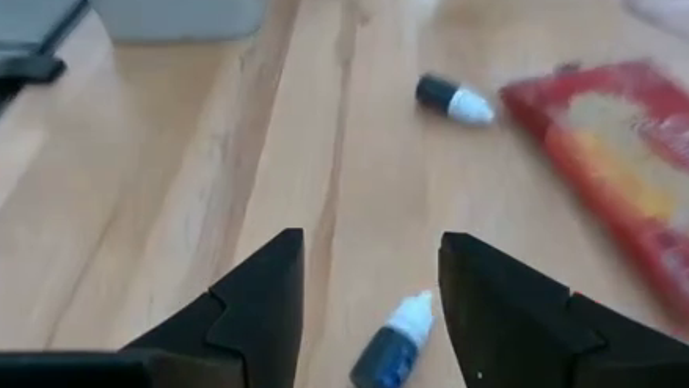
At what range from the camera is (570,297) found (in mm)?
76

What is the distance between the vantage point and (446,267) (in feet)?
0.335

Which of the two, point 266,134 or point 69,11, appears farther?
point 69,11

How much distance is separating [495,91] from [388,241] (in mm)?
137

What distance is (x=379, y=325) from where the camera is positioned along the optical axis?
0.223 m

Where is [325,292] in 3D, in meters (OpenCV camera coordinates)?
(-0.009, 0.045, 0.234)

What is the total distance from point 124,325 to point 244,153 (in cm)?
11.5

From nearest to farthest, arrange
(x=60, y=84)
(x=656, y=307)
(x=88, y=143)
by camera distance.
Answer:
(x=656, y=307)
(x=88, y=143)
(x=60, y=84)

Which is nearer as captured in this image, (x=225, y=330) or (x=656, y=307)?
(x=225, y=330)

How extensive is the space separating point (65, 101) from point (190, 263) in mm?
174

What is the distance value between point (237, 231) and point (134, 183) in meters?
0.074

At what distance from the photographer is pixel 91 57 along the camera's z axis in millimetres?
368

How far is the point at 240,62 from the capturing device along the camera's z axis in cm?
35.7

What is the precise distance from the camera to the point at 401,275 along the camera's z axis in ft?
0.785

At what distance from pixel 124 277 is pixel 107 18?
22.0 cm

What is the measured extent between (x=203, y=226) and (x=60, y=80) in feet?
0.614

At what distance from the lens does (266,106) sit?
0.323 metres

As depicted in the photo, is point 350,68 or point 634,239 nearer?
point 634,239

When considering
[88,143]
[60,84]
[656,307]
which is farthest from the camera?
[60,84]

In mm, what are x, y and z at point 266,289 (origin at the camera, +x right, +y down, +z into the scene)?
(-12, 14, 76)

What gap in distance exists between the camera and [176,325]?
0.212 ft

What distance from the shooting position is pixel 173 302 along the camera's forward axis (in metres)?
0.232

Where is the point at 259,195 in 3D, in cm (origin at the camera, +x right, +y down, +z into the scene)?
(-4.6, 0.1, 27.3)
